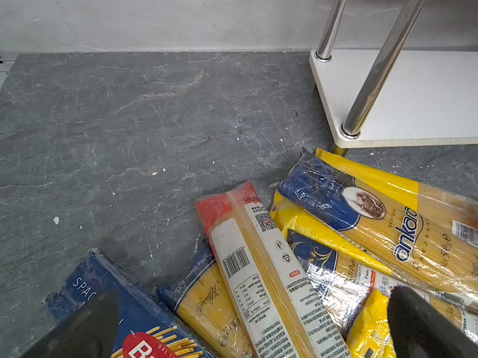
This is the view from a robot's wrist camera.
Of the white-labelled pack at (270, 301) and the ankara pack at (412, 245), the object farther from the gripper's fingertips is the ankara pack.
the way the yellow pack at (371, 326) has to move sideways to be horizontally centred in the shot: left.
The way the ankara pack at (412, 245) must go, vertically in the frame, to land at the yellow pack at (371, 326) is down.
